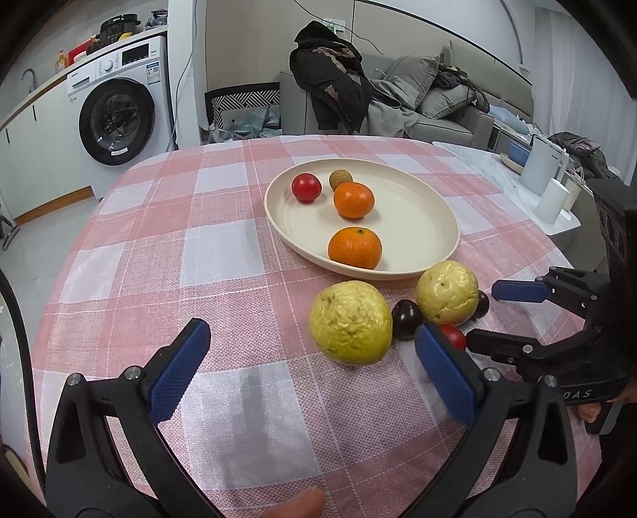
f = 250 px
In this image, is the yellow-green fruit at (350, 315) narrower than 18 mm? True or false?
False.
What's the depth of the heaped dark jacket at (326, 67) in this frame? (Unit: mm) No need to be exact. Answer in a sentence.
The estimated depth of the heaped dark jacket at (326, 67) from the camera is 821 mm.
Tell me the width of the cherry tomato at (306, 186) in the real world. (Unit: mm) No need to be exact. Answer in a sentence.
To grasp the cherry tomato at (306, 186), the gripper must open about 32 mm.
